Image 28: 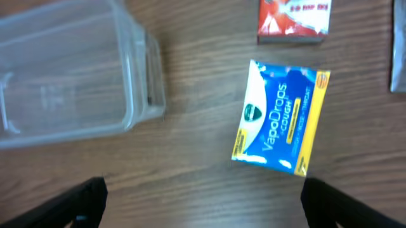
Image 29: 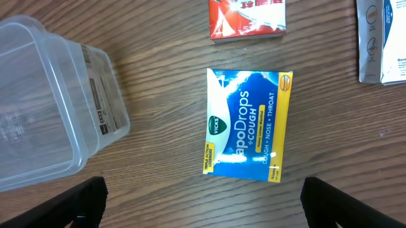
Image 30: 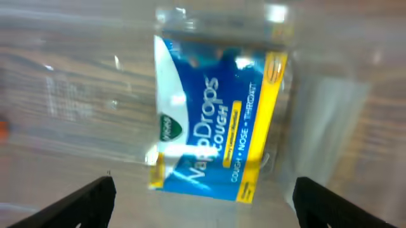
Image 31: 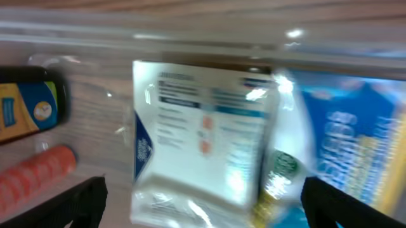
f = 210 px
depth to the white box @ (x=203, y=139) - 12.1 centimetres
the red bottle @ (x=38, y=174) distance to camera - 15.6 centimetres
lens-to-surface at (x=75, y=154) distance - 18.9 centimetres
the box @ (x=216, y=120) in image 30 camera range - 13.0 centimetres
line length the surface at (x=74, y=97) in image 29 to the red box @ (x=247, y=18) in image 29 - 16.8 centimetres
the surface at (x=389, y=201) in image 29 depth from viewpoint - 21.8 centimetres
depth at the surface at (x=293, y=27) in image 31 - 14.3 centimetres
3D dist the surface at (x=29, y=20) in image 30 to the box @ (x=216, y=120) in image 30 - 17.6 centimetres
